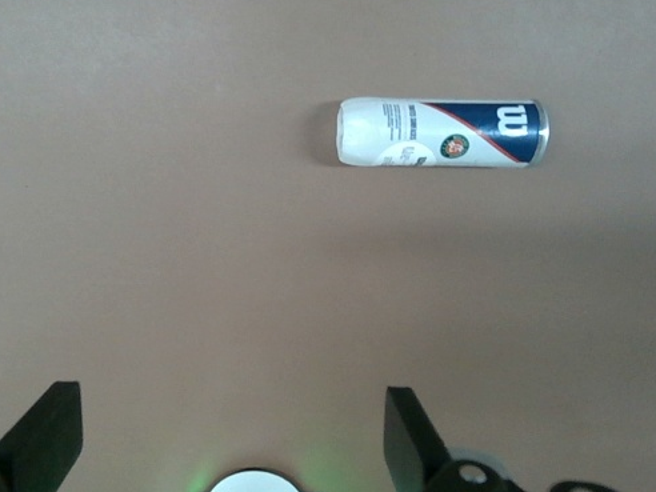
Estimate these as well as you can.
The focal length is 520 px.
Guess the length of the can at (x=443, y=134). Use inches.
8.8 in
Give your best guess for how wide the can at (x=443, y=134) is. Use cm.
6.9 cm
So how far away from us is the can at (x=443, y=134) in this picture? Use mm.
540 mm
